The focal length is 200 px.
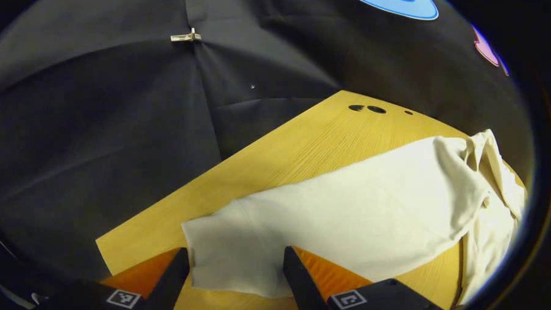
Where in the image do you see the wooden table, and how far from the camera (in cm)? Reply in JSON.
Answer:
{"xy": [300, 139], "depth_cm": 32.0}

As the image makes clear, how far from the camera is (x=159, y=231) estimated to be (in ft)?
0.515

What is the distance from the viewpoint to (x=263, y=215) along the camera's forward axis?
0.181 metres

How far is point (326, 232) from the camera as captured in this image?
16.9cm

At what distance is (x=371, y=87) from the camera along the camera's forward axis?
0.550 meters

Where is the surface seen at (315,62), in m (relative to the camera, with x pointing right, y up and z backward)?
(0.149, 0.352, -0.584)

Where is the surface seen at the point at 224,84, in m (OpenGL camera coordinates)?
(-0.158, 0.268, -0.597)

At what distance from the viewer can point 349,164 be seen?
262mm

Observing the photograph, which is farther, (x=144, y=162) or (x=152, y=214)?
(x=144, y=162)

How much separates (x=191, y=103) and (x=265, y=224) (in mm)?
529

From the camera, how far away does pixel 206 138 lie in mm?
639

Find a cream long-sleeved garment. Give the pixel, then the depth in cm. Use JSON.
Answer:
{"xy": [367, 212], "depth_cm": 18.9}

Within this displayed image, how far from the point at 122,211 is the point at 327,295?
67.3 centimetres

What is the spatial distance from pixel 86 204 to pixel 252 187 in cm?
57.9

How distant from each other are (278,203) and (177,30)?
0.615 meters

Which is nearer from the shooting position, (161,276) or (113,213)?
(161,276)

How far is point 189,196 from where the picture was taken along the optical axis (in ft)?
0.674

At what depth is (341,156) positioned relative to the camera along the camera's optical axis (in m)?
0.277

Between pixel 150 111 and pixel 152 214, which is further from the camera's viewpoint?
pixel 150 111
